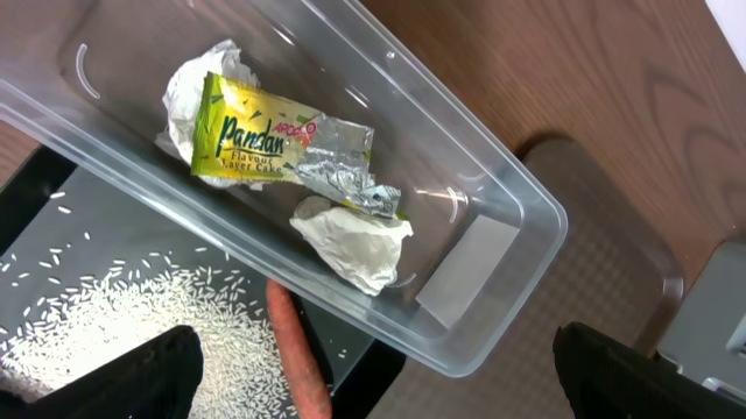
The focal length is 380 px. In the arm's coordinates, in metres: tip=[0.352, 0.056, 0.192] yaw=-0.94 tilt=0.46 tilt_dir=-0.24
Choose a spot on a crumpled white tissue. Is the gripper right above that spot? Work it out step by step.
Crumpled white tissue: at (350, 239)
Spot straight below the gripper: (278, 214)
Error right in the picture ≈ 0.044 m
Error up in the picture ≈ -0.015 m
Picture right, in the arm's axes = (cos(yaw), sin(yaw)) = (cos(-0.94), sin(-0.94)) = (0.590, -0.808)
Picture up, in the arm's axes = (-sin(yaw), cos(yaw)) = (0.808, 0.590)
Move = error right × picture right + error up × picture up = 0.044 × (0.590, -0.808) + (-0.015) × (0.808, 0.590) = (0.014, -0.044) m
New position = tip + move = (0.352, 0.056) + (0.014, -0.044) = (0.366, 0.012) m
Distance to move = √(0.014² + (-0.044)²) = 0.046 m
Lined up (within 0.02 m)? 0.046 ≥ 0.02, so no
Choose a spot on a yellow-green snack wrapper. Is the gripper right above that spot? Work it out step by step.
Yellow-green snack wrapper: at (275, 140)
Spot straight below the gripper: (278, 214)
Error right in the picture ≈ -0.004 m
Error up in the picture ≈ 0.052 m
Picture right, in the arm's axes = (cos(yaw), sin(yaw)) = (cos(-0.94), sin(-0.94)) = (0.590, -0.808)
Picture up, in the arm's axes = (-sin(yaw), cos(yaw)) = (0.808, 0.590)
Move = error right × picture right + error up × picture up = -0.004 × (0.590, -0.808) + 0.052 × (0.808, 0.590) = (0.040, 0.034) m
New position = tip + move = (0.352, 0.056) + (0.040, 0.034) = (0.392, 0.090) m
Distance to move = √(0.040² + 0.034²) = 0.052 m
Lined up (within 0.02 m)? 0.052 ≥ 0.02, so no
